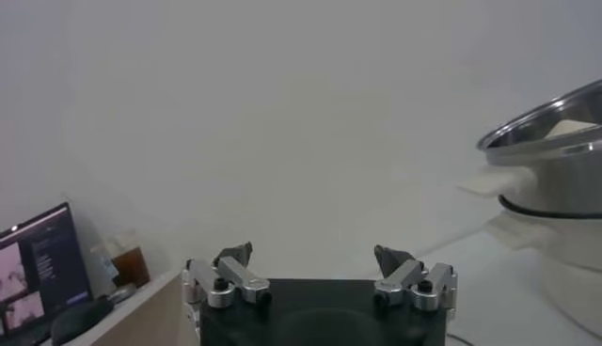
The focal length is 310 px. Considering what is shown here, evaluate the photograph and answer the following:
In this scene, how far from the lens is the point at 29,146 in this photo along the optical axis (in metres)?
0.721

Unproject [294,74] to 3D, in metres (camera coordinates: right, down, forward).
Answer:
(-0.016, -0.213, 0.662)

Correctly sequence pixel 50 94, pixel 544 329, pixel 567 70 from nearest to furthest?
pixel 544 329 < pixel 567 70 < pixel 50 94

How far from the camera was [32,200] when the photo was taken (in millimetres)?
736

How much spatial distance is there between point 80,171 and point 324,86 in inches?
23.48

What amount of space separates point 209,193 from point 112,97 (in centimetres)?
30.8

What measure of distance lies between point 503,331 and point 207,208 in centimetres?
57.8

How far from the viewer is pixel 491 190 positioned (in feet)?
0.990

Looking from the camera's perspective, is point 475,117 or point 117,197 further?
point 117,197

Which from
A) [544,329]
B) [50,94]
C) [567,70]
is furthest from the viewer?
[50,94]

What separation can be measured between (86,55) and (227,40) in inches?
12.85

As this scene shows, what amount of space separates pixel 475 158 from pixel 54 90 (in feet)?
3.117

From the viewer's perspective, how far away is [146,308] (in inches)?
28.41

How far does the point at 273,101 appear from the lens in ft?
2.195

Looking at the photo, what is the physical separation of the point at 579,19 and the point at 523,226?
552 millimetres

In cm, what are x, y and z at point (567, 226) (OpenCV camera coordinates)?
(23.9, 4.7, 27.6)

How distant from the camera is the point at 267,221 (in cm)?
69.4

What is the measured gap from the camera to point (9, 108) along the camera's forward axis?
2.350 feet

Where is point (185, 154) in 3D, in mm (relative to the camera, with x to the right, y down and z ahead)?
(-262, -44, 693)

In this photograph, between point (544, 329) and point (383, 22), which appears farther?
point (383, 22)

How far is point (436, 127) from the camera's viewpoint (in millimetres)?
648

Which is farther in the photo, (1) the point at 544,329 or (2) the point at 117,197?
(2) the point at 117,197

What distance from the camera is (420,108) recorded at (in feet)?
2.124
